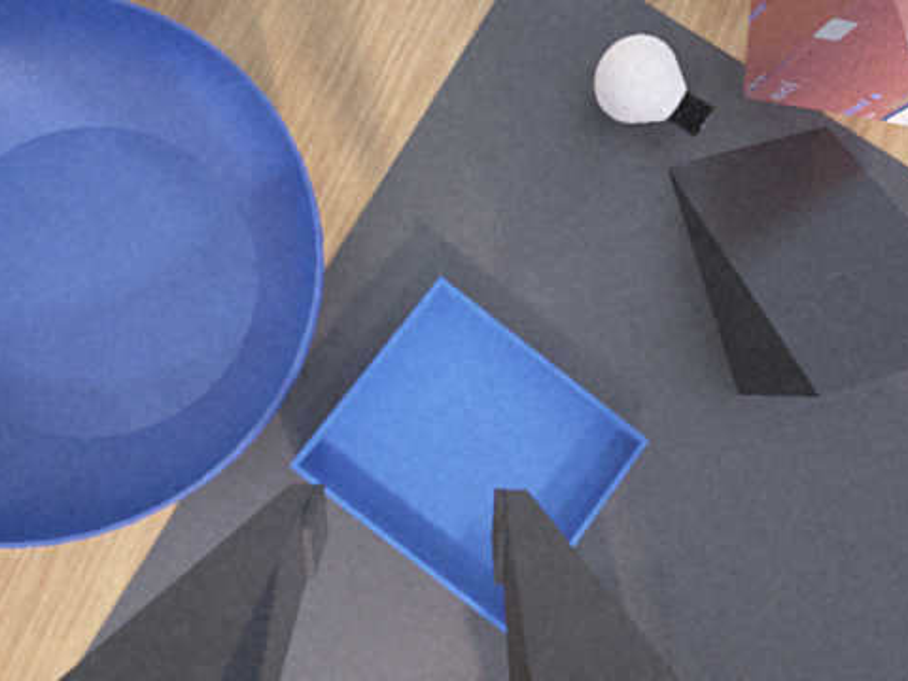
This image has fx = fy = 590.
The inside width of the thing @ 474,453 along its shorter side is 0.073 m.
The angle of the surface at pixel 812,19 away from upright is 0 degrees.
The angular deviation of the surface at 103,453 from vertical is 61 degrees.
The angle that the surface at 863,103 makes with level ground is 90 degrees.
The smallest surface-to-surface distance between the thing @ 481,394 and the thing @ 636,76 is 0.082 m.
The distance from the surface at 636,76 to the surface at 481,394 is 0.115 m.
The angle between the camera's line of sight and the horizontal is 84 degrees.
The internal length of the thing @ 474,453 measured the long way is 0.084 m.
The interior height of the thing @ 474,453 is 0.010 m.
